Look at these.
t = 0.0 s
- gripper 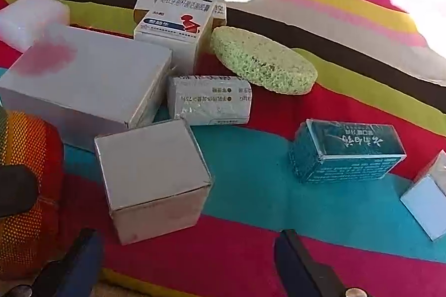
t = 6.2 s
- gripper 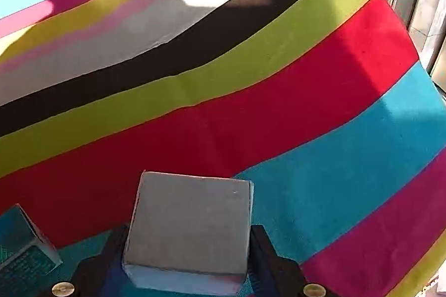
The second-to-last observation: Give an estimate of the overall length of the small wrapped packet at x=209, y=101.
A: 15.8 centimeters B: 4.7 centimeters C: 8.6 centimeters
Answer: B
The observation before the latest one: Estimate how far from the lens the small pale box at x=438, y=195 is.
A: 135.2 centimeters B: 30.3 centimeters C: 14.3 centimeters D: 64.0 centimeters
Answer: C
